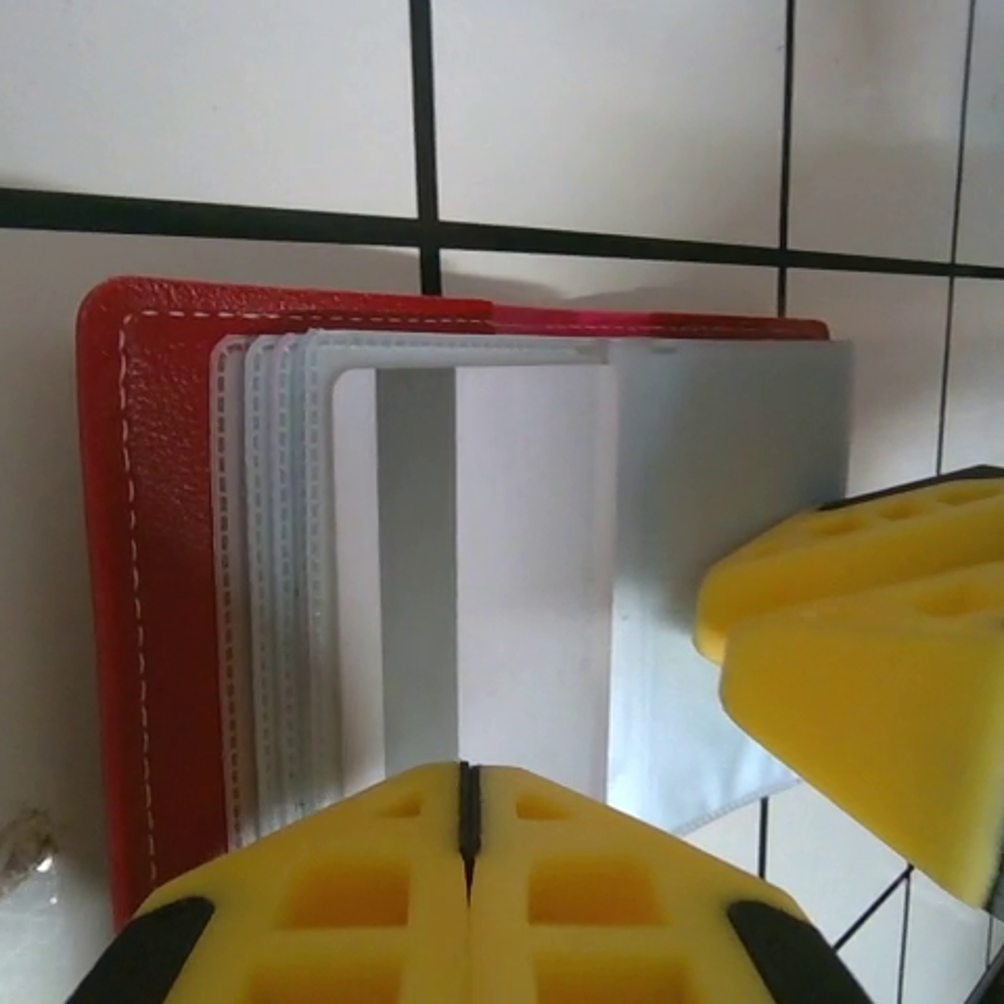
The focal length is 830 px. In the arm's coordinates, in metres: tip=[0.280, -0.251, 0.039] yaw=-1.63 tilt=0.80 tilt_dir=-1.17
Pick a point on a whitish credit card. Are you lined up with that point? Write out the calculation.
Whitish credit card: pixel (517, 565)
Where the gripper would land if lowered straight down: (371, 754)
Error right in the picture ~ 0.025 m
Error up in the picture ~ 0.022 m
Picture right, in the arm's axes = (cos(yaw), sin(yaw)) = (cos(-1.63), sin(-1.63)) = (-0.059, -0.998)
Picture up, in the arm's axes = (-sin(yaw), cos(yaw)) = (0.998, -0.059)
Move = error right * picture right + error up * picture up = 0.025 * (-0.059, -0.998) + 0.022 * (0.998, -0.059) = (0.020, -0.026) m
Target = tip + move = (0.280, -0.251) + (0.020, -0.026) = (0.300, -0.277) m
Distance to move = sqrt(0.020**2 + (-0.026)**2) = 0.033 m
Lined up (within 0.02 m)? 0.033 >= 0.02, so no
